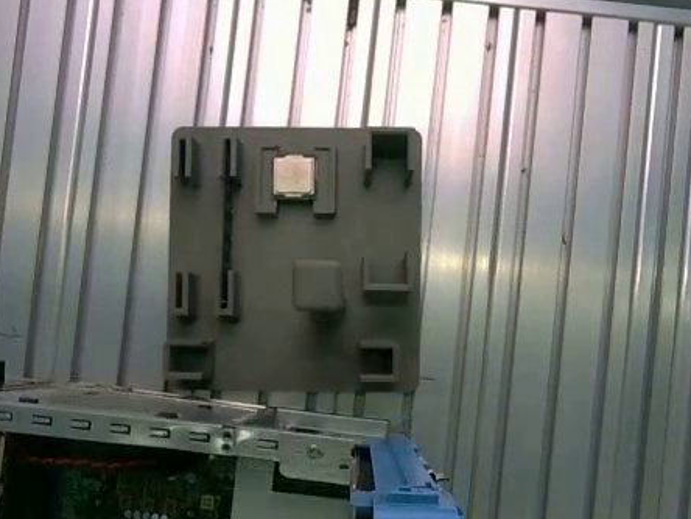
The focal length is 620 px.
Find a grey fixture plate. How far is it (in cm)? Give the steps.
Position in the image: (294, 234)
Edges: (293, 130), (293, 390)
Size in the image = 390 - 130 = 260 px
True size ≈ 21.5 cm
Distance from the camera = focal length × true size / size in the image = 620 × 21.5 / 260 = 51.3 cm
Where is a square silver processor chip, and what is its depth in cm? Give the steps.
Position in the image: (294, 172)
Edges: (294, 155), (294, 198)
Size in the image = 198 - 155 = 43 px
True size ≈ 3.5 cm
Distance from the camera = focal length × true size / size in the image = 620 × 3.5 / 43 = 50.5 cm
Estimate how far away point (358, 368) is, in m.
0.51
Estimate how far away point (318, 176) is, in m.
0.50
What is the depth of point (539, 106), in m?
0.52
